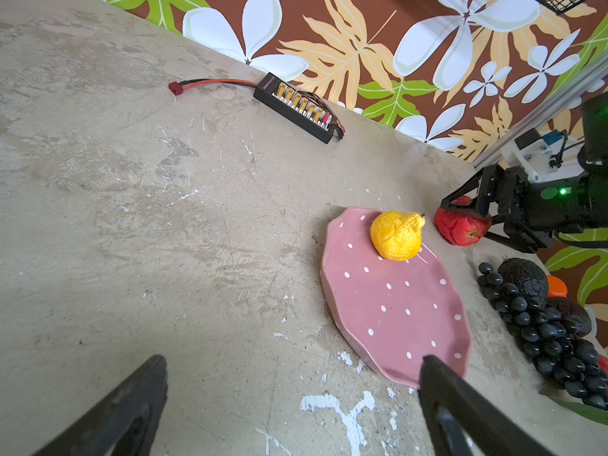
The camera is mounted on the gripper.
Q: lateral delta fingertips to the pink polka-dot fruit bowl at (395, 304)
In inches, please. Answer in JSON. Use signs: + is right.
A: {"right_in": 4.4}
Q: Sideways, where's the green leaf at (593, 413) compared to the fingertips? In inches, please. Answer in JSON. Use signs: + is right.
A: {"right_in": 13.9}
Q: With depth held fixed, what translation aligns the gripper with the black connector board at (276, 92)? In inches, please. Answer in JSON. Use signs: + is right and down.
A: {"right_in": -1.1, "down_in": -3.2}
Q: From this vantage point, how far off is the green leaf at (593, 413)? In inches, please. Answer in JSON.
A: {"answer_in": 11.8}
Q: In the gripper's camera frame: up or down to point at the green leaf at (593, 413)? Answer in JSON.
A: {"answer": "down"}
